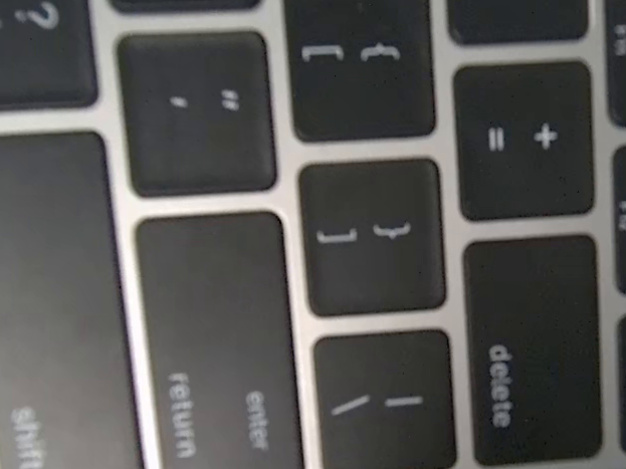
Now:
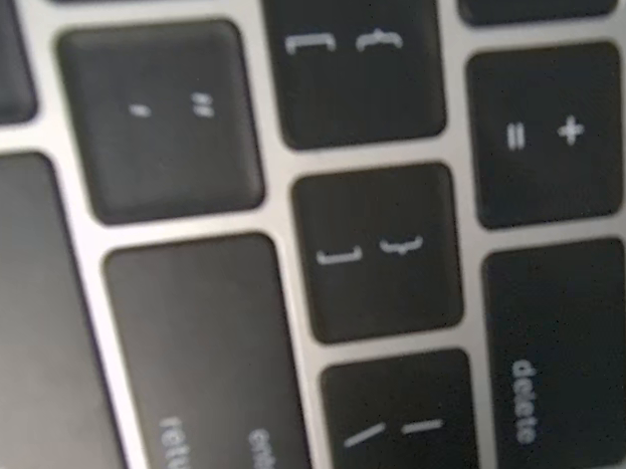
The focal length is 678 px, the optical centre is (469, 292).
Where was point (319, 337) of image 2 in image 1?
[314, 310]
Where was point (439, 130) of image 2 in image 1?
[429, 130]
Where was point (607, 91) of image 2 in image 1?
[579, 104]
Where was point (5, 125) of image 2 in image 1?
[70, 108]
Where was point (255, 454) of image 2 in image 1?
[251, 415]
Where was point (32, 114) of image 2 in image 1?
[92, 101]
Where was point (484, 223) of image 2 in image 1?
[467, 215]
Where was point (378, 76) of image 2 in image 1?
[378, 82]
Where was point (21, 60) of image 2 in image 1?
[89, 57]
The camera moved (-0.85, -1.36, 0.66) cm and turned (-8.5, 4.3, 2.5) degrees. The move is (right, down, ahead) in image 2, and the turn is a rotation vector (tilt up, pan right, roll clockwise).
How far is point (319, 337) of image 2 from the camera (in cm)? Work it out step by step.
Same point in image 1: (314, 310)
Lens distortion: small
Corrected for the turn = (314, 310) rotated by (8.5, -4.3, -2.5) degrees = (257, 216)
Shift in y = 216 − 337 = -121 px
Pixels from centre = 216 − 292 = -76 px
Depth = (focal length × move down − pixels from centre × move ahead) ÷ shift = (678 × (-1.36) − (-76) × 0.66) ÷ (-121) = (-922.08 − (-50.16)) ÷ (-121) = -871.92 ÷ (-121) = 7.2 cm
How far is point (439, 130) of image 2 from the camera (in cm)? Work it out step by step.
Same point in image 1: (429, 130)
Lens distortion: small, but non-square pixels can throw off triangulation
Depth ≈ 6.9 cm
